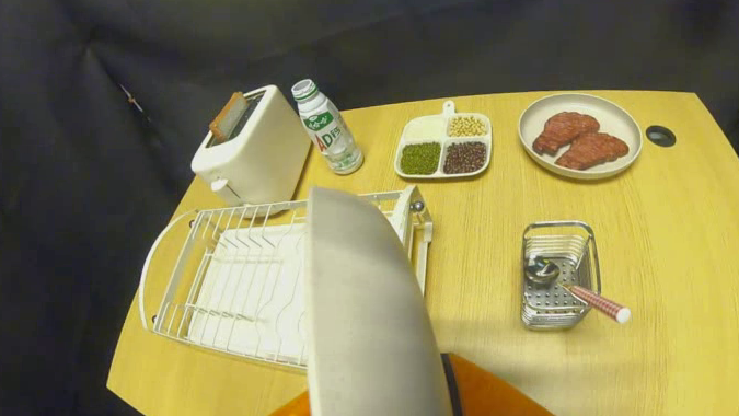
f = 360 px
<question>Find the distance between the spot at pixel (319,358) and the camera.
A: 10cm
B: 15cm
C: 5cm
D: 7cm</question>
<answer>D</answer>
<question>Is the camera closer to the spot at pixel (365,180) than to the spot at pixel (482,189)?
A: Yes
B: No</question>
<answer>B</answer>
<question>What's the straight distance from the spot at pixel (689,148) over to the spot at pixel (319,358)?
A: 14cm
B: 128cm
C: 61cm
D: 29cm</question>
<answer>C</answer>
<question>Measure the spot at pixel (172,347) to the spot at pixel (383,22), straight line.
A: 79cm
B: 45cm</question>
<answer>A</answer>
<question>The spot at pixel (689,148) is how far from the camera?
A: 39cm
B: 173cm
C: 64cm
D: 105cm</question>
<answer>A</answer>
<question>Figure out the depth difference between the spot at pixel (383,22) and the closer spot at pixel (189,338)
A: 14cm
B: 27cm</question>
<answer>A</answer>
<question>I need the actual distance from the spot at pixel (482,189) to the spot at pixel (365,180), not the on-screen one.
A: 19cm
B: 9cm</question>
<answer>A</answer>
